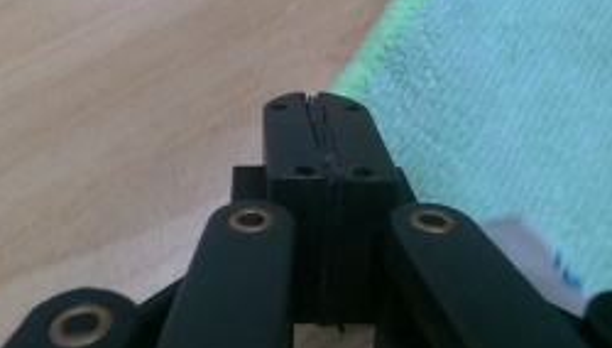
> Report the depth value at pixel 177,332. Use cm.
About 6 centimetres.
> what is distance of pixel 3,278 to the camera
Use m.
About 0.11 metres.
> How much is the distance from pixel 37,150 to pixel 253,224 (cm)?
roughly 7 centimetres
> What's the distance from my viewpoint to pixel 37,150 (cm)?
Depth: 12 centimetres.
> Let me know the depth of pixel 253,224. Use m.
The depth is 0.08 metres.
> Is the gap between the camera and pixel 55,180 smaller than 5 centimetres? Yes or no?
no
